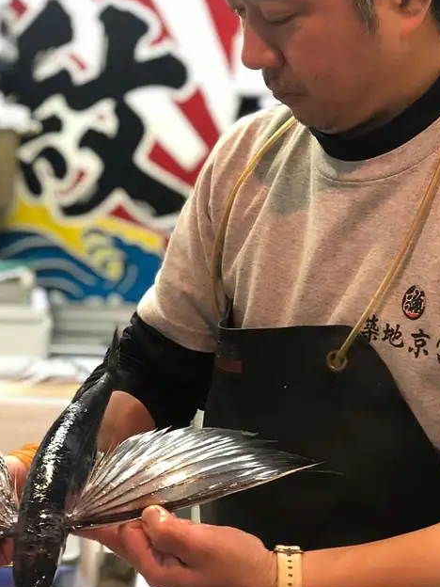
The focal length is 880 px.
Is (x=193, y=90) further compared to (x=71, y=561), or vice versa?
(x=193, y=90)

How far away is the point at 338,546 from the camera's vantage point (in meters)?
1.01

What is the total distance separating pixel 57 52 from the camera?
139 inches

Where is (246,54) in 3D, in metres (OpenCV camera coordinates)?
(0.03, -0.26, 0.94)

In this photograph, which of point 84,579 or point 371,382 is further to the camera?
point 84,579

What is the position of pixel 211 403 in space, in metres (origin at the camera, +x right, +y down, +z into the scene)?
(-0.01, 0.14, 1.15)

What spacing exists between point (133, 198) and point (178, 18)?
0.76m

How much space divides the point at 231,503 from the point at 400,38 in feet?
1.93

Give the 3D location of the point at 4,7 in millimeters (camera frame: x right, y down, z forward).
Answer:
(-864, -1145, 3439)

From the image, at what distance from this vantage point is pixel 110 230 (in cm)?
362

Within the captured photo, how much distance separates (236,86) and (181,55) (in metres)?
0.26

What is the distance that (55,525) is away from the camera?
2.93 ft

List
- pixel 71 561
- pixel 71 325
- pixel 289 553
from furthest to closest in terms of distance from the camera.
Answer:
pixel 71 325
pixel 71 561
pixel 289 553

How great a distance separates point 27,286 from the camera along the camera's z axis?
2966 millimetres

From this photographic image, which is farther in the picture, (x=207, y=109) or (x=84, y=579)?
(x=207, y=109)

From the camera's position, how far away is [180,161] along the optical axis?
360cm

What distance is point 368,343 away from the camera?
3.17 ft

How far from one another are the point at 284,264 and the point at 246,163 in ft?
0.53

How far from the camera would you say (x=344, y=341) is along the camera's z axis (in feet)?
3.21

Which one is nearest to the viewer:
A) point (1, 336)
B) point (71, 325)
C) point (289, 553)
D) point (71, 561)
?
point (289, 553)

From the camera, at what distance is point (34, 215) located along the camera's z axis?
360 centimetres

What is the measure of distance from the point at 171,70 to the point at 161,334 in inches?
101

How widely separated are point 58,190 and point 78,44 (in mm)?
601
